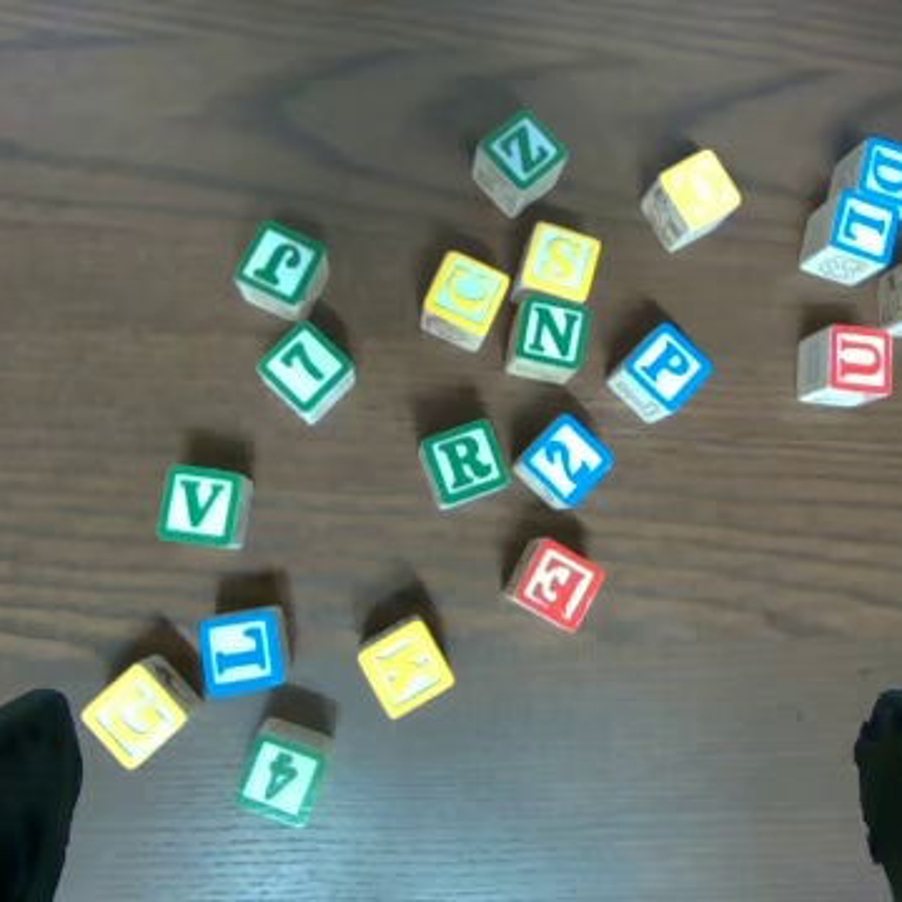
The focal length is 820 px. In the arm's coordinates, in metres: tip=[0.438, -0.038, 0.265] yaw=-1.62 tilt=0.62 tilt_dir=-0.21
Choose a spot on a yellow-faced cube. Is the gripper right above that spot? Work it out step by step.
Yellow-faced cube: pixel (464, 299)
Spot straight below the gripper: (389, 626)
Offset right in the image ≈ 0.029 m
Offset up in the image ≈ 0.139 m
Image right, in the arm's axes = (cos(yaw), sin(yaw)) = (cos(-1.62), sin(-1.62)) = (-0.049, -0.999)
Image up, in the arm's axes = (-sin(yaw), cos(yaw)) = (0.999, -0.049)
Move = offset right × image right + offset up × image up = 0.029 × (-0.049, -0.999) + 0.139 × (0.999, -0.049) = (0.137, -0.036) m
Target = tip + move = (0.438, -0.038) + (0.137, -0.036) = (0.575, -0.074) m
Length of the move = √(0.137² + (-0.036)²) = 0.142 m
Lined up (within 0.02 m)? 0.142 ≥ 0.02, so no
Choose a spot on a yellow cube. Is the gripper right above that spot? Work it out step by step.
Yellow cube: pixel (402, 662)
Spot straight below the gripper: (389, 626)
Offset right in the image ≈ 0.006 m
Offset up in the image ≈ -0.014 m
Image right, in the arm's axes = (cos(yaw), sin(yaw)) = (cos(-1.62), sin(-1.62)) = (-0.049, -0.999)
Image up, in the arm's axes = (-sin(yaw), cos(yaw)) = (0.999, -0.049)
Move = offset right × image right + offset up × image up = 0.006 × (-0.049, -0.999) + (-0.014) × (0.999, -0.049) = (-0.014, -0.005) m
Target = tip + move = (0.438, -0.038) + (-0.014, -0.005) = (0.424, -0.043) m
Length of the move = √((-0.014)² + (-0.005)²) = 0.015 m
Lined up (within 0.02 m)? 0.015 < 0.02, so yes
